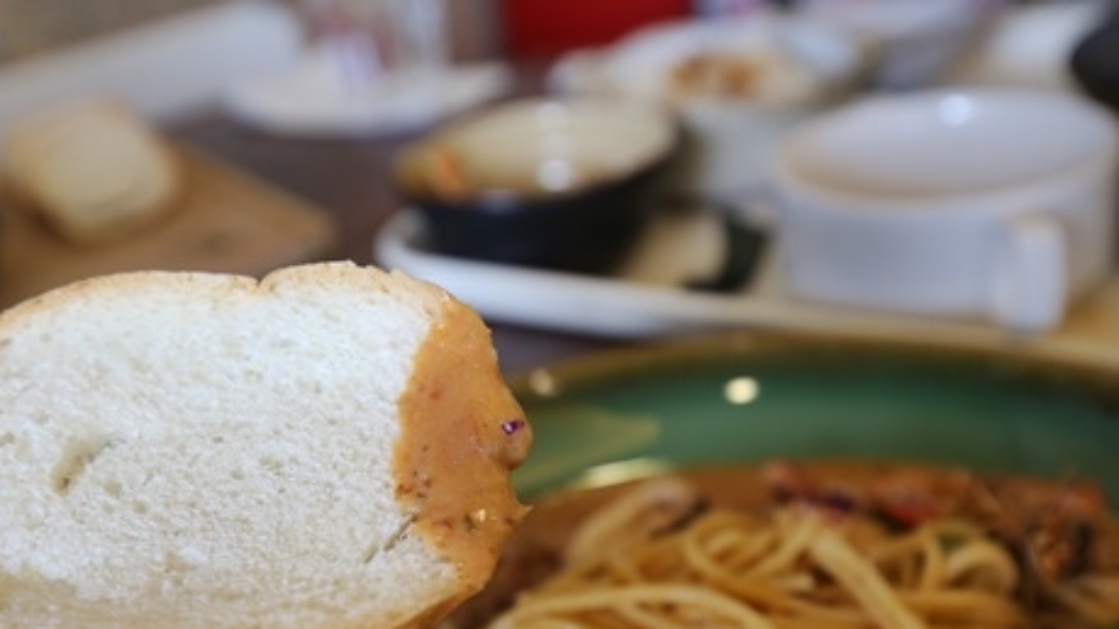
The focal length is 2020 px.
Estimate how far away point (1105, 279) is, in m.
0.598
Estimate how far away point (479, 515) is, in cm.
40.5
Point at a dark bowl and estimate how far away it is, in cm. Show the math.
Location: (542, 181)
Opposite edges: (403, 196), (671, 164)
Apparent span = sqrt((671 - 403)^2 + (196 - 164)^2) = 270 px
Actual span ≈ 9.4 cm
Depth = focal length * actual span / apparent span = 2020 * 9.4 / 270 = 70.3 cm
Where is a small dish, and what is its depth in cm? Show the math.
Location: (722, 88)
Opposite edges: (554, 88), (856, 84)
Apparent span = sqrt((856 - 554)^2 + (88 - 84)^2) = 302 px
Actual span ≈ 11.4 cm
Depth = focal length * actual span / apparent span = 2020 * 11.4 / 302 = 76.3 cm
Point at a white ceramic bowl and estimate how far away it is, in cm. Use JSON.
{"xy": [952, 203], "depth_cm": 57.4}
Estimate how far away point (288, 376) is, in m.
0.444
